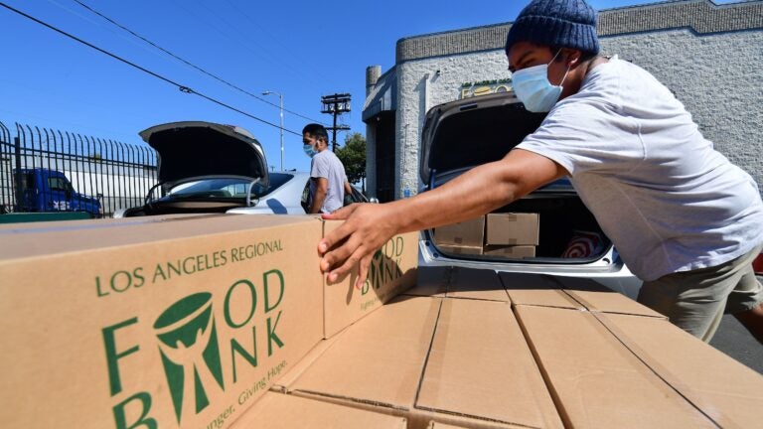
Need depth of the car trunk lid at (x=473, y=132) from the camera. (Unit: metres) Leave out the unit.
2.92
